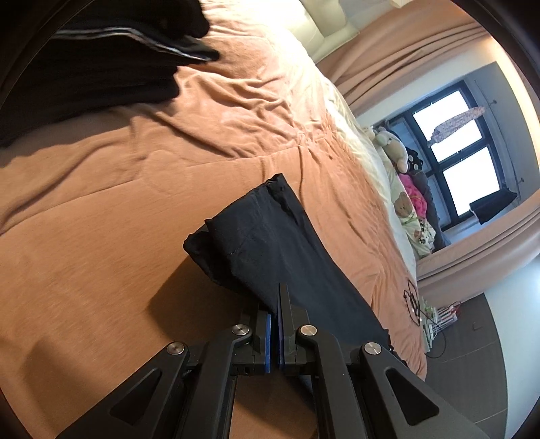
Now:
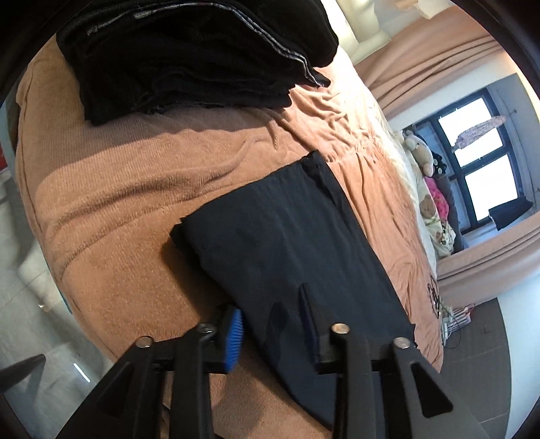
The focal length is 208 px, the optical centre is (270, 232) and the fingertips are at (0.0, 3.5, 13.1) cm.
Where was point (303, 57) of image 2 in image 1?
[133, 28]
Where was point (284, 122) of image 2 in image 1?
[159, 115]
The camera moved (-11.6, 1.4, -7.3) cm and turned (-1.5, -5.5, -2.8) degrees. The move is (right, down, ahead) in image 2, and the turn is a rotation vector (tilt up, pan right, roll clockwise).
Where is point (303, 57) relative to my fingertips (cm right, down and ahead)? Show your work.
Same point in image 1: (133, 28)
Lens distortion: too large to triangulate
Depth by eye ≈ 14.1 cm
Right of the camera ≈ 3.1 cm
Down from the camera ≈ -16.5 cm
From the fingertips = (right, down, depth) - fingertips = (3.1, -16.5, 14.1) - (0.0, 3.5, 13.1) = (3.1, -20.0, 1.0) cm
Between the fingers? no
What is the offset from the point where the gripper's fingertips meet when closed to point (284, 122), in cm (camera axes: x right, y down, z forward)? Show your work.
Same point in image 1: (159, 115)
Lens distortion: too large to triangulate
Depth by eye ≈ 25.5 cm
Right of the camera ≈ 1.8 cm
Down from the camera ≈ -15.1 cm
From the fingertips = (right, down, depth) - fingertips = (1.8, -15.1, 25.5) - (0.0, 3.5, 13.1) = (1.8, -18.6, 12.4) cm
Between the fingers? no
